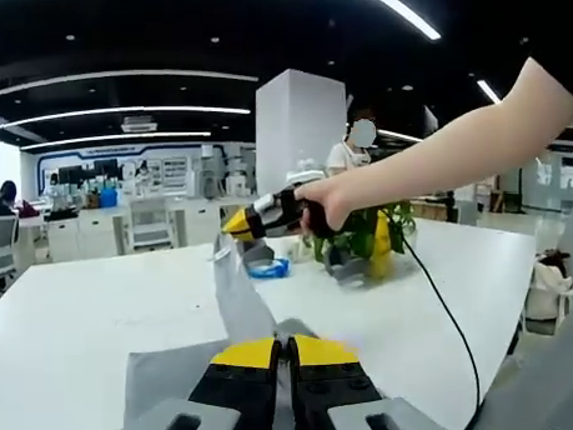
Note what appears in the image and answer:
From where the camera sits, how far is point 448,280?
2.252 feet

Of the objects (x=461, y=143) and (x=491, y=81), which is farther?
(x=491, y=81)

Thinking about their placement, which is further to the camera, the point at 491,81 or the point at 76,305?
the point at 491,81

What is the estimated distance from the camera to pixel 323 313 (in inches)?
22.70

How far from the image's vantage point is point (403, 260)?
91.0 cm

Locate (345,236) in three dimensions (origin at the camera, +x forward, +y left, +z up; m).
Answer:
(0.791, -0.178, -0.067)

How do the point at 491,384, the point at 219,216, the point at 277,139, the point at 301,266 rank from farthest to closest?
1. the point at 277,139
2. the point at 219,216
3. the point at 301,266
4. the point at 491,384

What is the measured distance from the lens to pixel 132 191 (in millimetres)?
3033

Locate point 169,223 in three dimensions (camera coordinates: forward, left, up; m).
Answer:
(2.691, 1.283, -0.087)

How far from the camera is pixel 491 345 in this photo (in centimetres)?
35.3

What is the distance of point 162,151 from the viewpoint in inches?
202.58

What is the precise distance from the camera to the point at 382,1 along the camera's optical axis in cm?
160.0

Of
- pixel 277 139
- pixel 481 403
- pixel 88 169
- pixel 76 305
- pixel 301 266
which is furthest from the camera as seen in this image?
pixel 88 169

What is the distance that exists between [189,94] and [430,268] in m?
4.874

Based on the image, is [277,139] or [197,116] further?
[197,116]

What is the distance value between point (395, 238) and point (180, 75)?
412.4 cm

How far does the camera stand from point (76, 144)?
14.414 ft

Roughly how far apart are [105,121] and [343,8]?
525.2 cm

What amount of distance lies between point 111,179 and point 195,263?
511.2 cm

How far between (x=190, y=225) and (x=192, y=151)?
3.260 metres

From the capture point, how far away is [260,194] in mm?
4262

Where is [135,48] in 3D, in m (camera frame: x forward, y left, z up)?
(2.433, 1.920, 2.095)

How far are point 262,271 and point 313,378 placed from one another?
2.451ft
